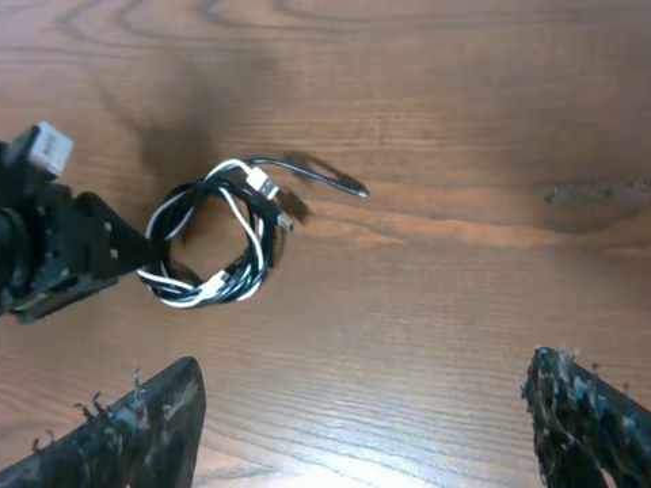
(1) distance camera the spot at pixel x=343, y=22
No need to be exact. Tell me briefly.
Solution: Relative to the camera, the spot at pixel x=343, y=22 sits at a depth of 413 millimeters.
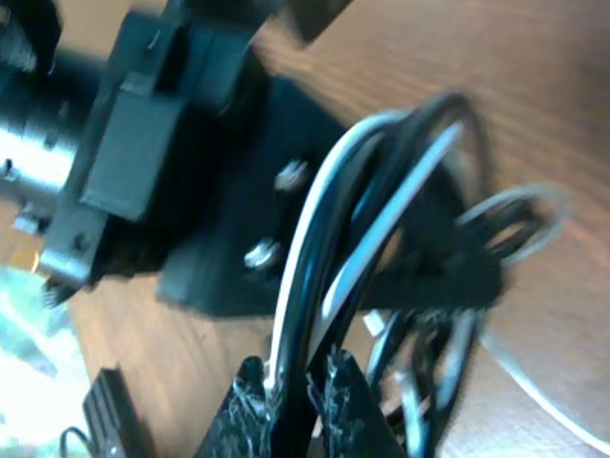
(2) distance camera the spot at pixel x=362, y=356
No need to be exact. Tell me briefly.
Solution: Relative to the camera, the spot at pixel x=362, y=356 sits at a depth of 363 millimeters.
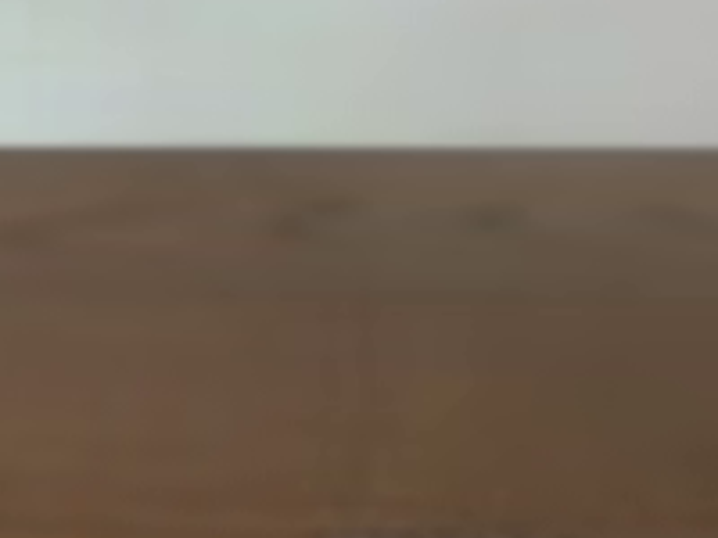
(3) distance camera the spot at pixel x=533, y=156
No need to be exact. Tell me briefly.
Solution: Relative to the camera, the spot at pixel x=533, y=156 sits at a depth of 625 millimeters.
